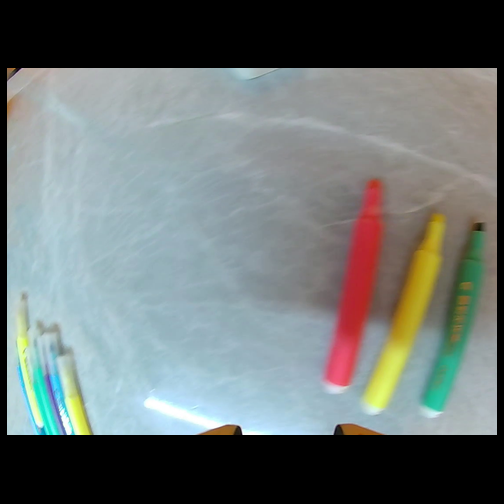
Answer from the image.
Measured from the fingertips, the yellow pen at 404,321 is 9.1 cm away.
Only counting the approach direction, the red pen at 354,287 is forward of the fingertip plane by 7.8 cm.
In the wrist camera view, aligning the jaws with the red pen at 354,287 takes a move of 3.7 cm to the right and 1.2 cm up.
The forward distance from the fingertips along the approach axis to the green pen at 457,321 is 6.1 cm.
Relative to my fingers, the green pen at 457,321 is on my right.
